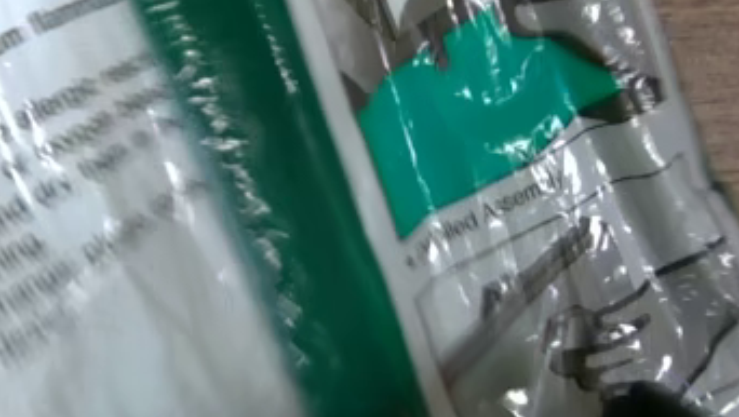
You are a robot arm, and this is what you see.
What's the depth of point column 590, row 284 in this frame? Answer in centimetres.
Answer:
roughly 11.2 cm
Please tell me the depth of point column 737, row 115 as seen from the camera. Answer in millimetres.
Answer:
roughly 135 mm
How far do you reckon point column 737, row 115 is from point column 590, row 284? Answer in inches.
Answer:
roughly 1.9 in
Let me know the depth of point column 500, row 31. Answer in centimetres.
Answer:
roughly 10.2 cm
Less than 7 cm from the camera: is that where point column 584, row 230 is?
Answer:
no
